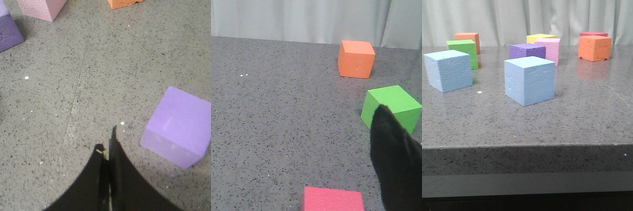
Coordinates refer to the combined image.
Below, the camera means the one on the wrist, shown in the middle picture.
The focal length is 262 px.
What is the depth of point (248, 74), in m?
0.567
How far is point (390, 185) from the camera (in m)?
0.090
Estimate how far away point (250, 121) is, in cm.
44.8
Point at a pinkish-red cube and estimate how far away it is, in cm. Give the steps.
Pixel: (334, 203)
Edges: (303, 203), (363, 203)
Size in the image = 363 - 303 = 60 px
Real size ~ 6.1 cm
Depth = focal length * real size / size in the image = 262 * 6.1 / 60 = 26.6 cm
